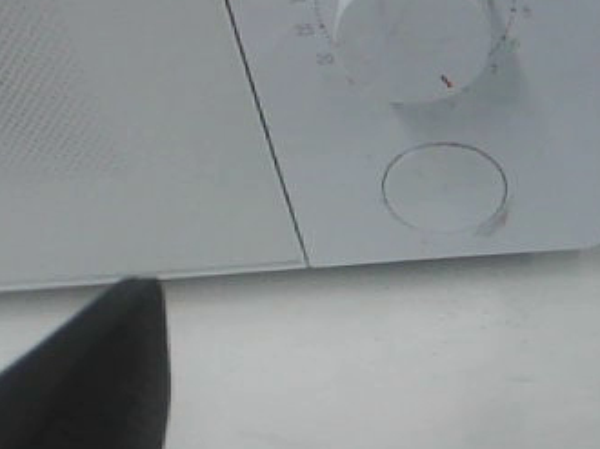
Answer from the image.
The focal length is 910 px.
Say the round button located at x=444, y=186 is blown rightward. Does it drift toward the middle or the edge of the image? the edge
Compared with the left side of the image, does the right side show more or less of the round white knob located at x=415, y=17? more
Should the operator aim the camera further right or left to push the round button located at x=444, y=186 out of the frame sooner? left
